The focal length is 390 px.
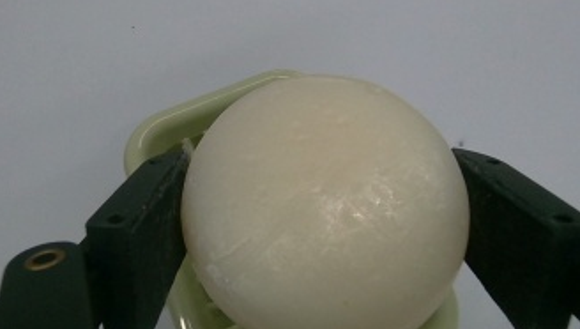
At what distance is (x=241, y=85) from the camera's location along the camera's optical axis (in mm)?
160

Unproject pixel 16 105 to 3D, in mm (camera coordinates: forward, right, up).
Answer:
(191, -140, 30)

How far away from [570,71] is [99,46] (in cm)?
25.7

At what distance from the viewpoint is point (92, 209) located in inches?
6.63

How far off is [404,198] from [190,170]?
0.047 meters

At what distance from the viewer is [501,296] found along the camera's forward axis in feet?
0.266

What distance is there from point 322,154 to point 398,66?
0.485 feet

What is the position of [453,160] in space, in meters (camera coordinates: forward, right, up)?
(0.087, 0.037, 0.001)

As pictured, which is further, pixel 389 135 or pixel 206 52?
pixel 206 52

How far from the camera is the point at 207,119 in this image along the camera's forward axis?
0.159 meters

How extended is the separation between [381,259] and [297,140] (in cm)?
2.8

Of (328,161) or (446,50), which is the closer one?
(328,161)

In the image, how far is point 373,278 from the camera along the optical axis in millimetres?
72

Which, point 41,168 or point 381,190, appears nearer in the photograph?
point 381,190

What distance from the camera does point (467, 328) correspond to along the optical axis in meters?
0.152

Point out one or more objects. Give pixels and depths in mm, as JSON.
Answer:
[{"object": "soap", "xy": [326, 213], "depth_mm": 74}]

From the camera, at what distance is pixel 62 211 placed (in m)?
0.167

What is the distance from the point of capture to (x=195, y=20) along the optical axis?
218mm
